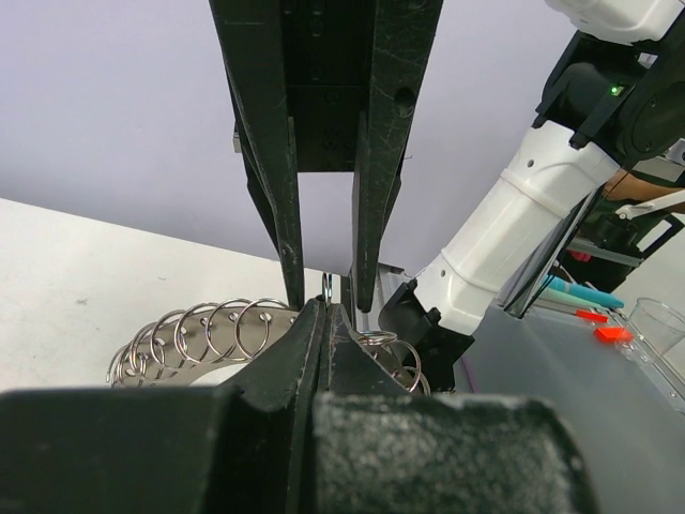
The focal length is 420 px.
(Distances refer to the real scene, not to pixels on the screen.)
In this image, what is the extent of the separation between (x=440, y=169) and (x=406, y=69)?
1.750 feet

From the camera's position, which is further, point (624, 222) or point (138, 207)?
point (624, 222)

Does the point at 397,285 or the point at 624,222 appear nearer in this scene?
the point at 397,285

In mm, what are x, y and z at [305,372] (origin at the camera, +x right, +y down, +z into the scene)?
(-7, 22, 85)

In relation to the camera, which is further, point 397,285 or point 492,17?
point 397,285

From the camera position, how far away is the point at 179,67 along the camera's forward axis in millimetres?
584

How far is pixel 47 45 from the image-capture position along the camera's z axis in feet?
1.861

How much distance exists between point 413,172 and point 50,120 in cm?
55.0

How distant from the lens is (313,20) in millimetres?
141

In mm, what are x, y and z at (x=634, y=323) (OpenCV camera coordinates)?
(525, 111, 743)

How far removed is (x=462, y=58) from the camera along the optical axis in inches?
22.34

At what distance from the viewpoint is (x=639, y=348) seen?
0.740 metres

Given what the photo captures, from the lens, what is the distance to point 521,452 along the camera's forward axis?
30 mm

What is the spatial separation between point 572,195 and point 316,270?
1.557 ft

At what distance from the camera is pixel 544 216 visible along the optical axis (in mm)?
357

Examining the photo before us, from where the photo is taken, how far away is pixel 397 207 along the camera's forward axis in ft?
2.251

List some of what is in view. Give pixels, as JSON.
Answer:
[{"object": "rings", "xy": [203, 330]}]

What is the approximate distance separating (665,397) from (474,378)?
1.150ft
